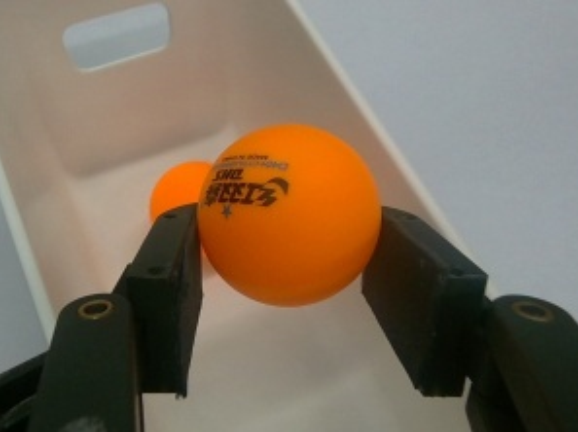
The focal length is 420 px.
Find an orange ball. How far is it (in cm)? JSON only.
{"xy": [289, 201], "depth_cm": 6.9}
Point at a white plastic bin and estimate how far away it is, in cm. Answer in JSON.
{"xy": [216, 69], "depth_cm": 18.8}
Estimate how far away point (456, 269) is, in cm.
7.0
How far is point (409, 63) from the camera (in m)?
0.253
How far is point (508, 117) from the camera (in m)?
0.242
